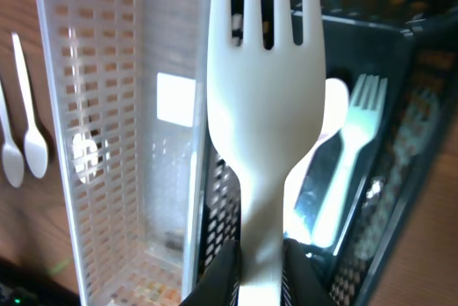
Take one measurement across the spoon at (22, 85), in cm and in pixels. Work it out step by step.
Physical size ~ 17.8 cm
Edges: (12, 32), (41, 176)
Size in the image = sqrt((41 - 12)**2 + (176 - 32)**2) = 147 px
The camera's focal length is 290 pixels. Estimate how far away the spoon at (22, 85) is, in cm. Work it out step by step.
Depth = focal length * physical size / size in the image = 290 * 17.8 / 147 = 35.1 cm
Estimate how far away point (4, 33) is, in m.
0.318
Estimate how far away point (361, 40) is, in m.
0.206
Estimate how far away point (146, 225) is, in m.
0.350
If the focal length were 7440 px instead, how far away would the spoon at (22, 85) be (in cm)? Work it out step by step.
Depth = focal length * physical size / size in the image = 7440 * 17.8 / 147 = 900.9 cm
